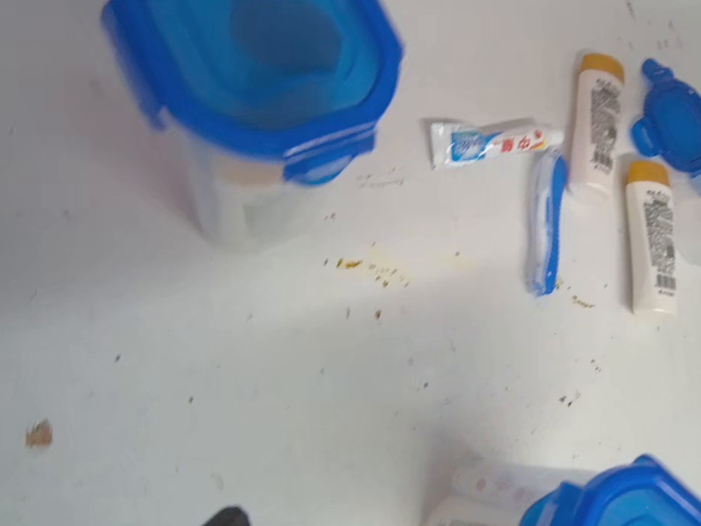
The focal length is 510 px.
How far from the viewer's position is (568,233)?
0.36 metres

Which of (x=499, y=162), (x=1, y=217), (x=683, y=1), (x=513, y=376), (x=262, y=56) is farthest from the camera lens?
(x=683, y=1)

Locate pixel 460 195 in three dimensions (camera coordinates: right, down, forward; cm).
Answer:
(7.9, -4.4, 34.4)

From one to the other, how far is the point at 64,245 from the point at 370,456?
18.4cm

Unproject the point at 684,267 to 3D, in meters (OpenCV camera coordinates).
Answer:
(0.282, 0.005, 0.378)

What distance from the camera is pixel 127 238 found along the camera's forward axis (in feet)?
0.97

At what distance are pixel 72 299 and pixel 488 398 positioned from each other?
0.752ft

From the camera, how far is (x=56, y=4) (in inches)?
12.38

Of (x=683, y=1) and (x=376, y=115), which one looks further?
(x=683, y=1)

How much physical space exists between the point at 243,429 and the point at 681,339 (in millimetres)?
324

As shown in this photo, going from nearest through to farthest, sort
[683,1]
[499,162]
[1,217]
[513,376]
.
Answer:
[1,217] → [513,376] → [499,162] → [683,1]

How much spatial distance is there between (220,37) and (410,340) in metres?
0.20

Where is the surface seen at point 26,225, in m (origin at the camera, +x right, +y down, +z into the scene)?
(-0.149, -0.018, 0.287)

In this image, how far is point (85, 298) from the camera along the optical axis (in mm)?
285

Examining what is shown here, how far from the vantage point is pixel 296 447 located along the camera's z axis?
11.37 inches

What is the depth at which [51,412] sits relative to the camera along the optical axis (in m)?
0.27

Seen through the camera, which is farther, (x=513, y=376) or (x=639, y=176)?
(x=639, y=176)

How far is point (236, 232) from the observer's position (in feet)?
0.92

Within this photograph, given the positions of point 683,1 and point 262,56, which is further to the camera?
point 683,1

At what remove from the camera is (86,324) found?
282 millimetres

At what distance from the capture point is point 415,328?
1.038ft

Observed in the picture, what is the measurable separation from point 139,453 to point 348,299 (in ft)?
0.40

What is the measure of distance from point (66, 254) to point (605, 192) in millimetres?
333
